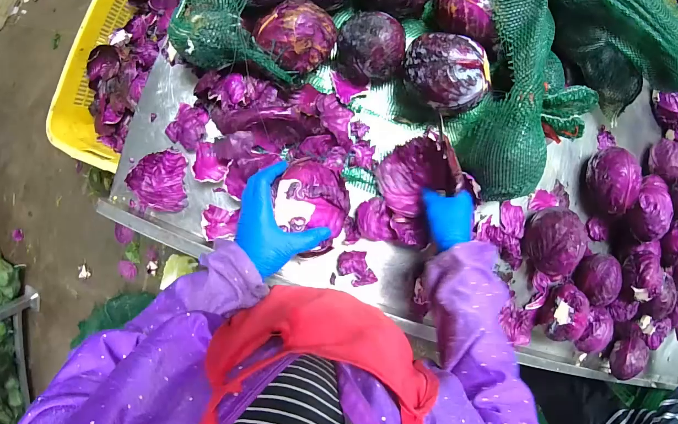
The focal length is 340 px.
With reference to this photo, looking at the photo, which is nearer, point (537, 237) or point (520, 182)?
point (520, 182)

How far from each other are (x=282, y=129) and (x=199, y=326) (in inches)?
11.76

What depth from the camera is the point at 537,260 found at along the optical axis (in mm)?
485

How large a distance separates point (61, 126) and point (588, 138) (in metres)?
1.26

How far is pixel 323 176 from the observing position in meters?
0.42

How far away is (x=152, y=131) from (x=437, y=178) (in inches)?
17.31

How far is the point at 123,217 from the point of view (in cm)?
44.8

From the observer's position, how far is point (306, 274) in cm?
56.6

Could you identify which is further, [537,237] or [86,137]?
[86,137]

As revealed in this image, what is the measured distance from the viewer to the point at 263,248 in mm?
384

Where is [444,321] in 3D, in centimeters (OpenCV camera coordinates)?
(13.2, 13.4, 39.3)

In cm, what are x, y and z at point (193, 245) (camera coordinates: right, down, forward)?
(-20.9, 4.8, 45.8)

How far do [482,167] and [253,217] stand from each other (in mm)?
311

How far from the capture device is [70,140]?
26.93 inches

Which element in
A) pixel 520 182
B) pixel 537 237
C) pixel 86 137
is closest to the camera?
pixel 520 182

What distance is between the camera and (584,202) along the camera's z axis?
1.774 feet

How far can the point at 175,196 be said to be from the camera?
476mm

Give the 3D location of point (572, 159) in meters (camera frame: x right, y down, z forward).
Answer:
(0.454, -0.102, 0.537)

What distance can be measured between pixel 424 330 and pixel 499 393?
213 mm

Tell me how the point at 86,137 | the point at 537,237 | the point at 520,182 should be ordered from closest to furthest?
the point at 520,182 < the point at 537,237 < the point at 86,137

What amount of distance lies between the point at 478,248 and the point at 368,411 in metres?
0.26

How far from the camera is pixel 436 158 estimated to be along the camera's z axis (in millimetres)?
460
